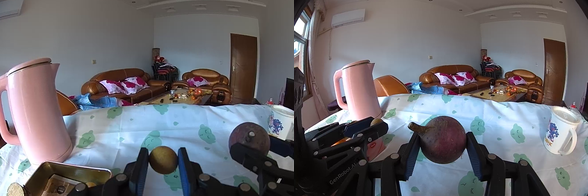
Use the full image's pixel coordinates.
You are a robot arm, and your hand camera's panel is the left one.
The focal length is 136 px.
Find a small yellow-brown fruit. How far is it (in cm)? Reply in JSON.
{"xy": [163, 163], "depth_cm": 11.1}
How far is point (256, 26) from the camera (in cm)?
275.7
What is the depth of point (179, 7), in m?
3.11
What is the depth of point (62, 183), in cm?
17.4
